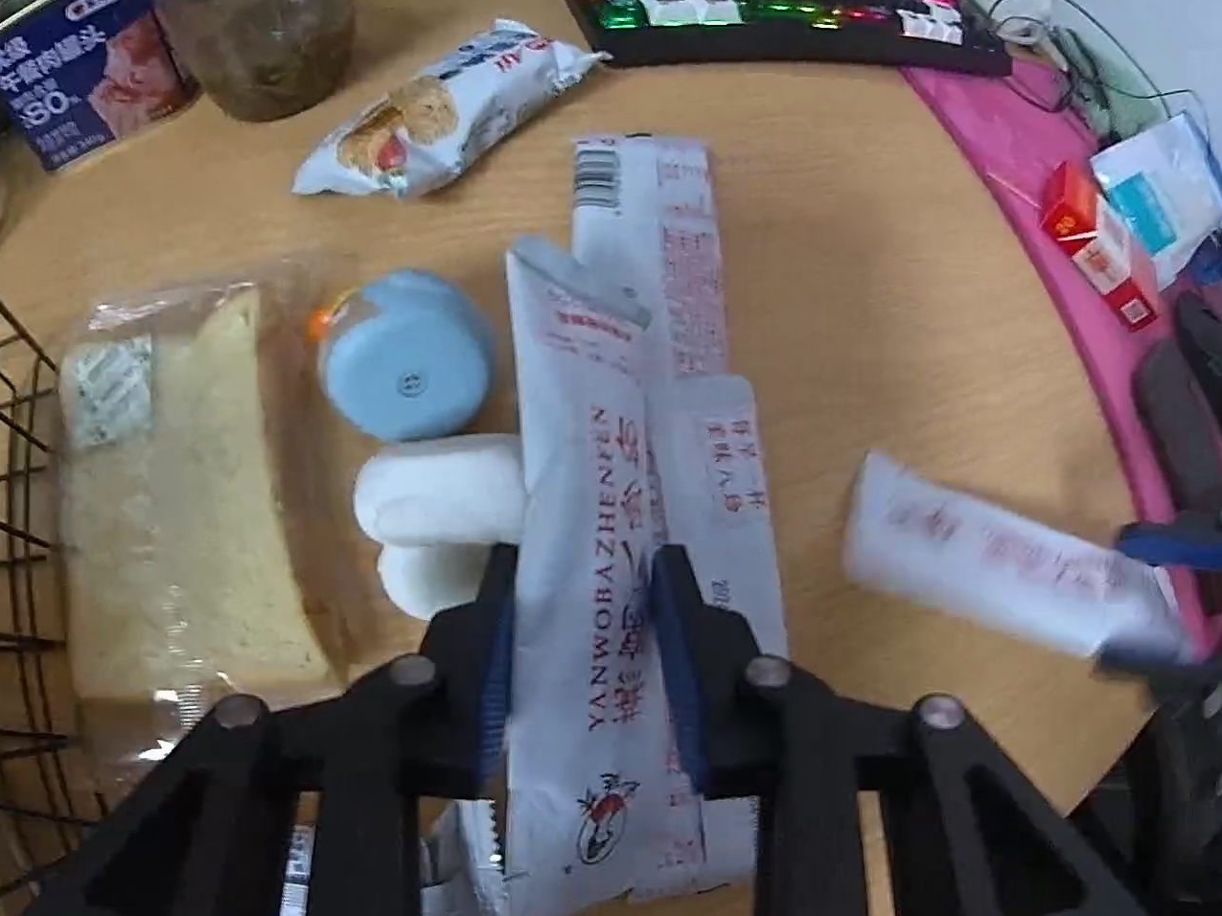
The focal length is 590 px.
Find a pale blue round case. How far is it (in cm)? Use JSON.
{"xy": [407, 356], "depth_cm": 12.8}
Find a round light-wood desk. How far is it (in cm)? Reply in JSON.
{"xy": [876, 280], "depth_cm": 20.2}
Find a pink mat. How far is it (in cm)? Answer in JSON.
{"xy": [1020, 155], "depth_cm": 25.8}
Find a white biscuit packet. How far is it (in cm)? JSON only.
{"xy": [446, 107], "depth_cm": 17.1}
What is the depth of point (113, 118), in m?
0.175
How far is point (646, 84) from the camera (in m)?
0.227
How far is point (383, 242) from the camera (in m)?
0.181
